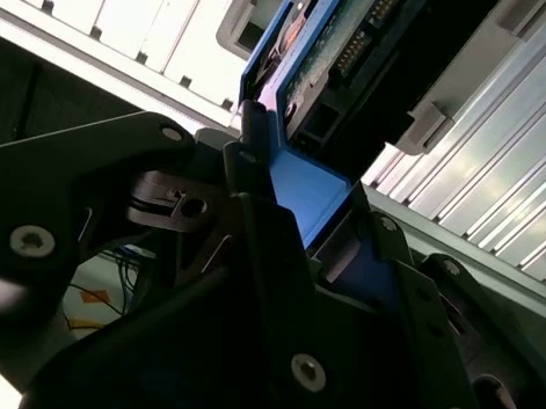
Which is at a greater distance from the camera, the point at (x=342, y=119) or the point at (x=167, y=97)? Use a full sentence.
Of the point at (x=342, y=119) and the point at (x=167, y=97), the more remote from the camera is the point at (x=167, y=97).
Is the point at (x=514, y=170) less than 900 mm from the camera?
Yes
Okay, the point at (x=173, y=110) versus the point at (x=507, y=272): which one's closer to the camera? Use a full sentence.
Of the point at (x=173, y=110) and the point at (x=507, y=272), the one in front from the camera's view is the point at (x=173, y=110).
